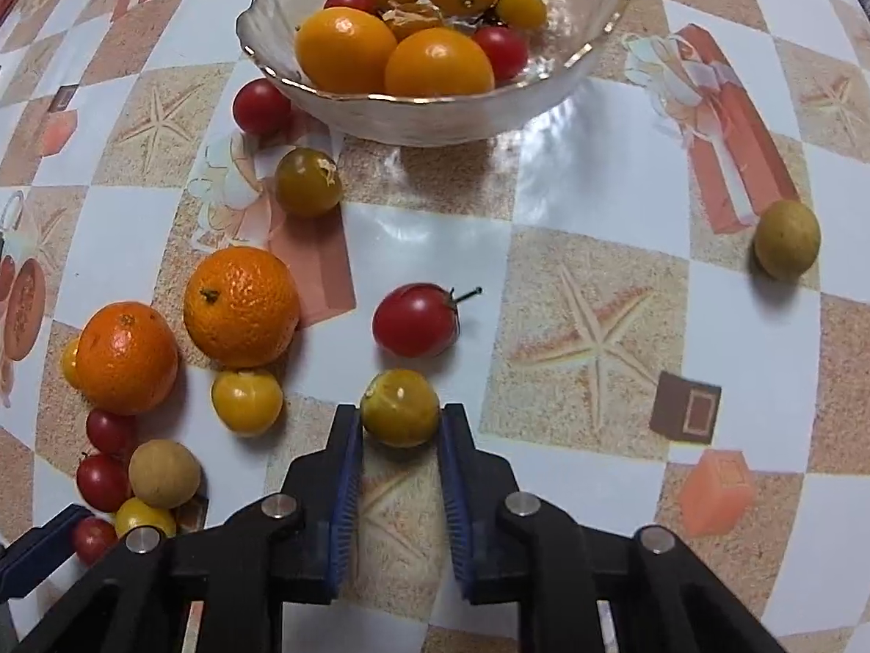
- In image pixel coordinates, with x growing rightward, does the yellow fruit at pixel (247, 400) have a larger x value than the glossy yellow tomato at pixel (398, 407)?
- no
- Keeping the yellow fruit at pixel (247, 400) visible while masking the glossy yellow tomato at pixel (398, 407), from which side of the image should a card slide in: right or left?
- right
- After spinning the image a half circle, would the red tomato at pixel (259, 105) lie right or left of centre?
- right
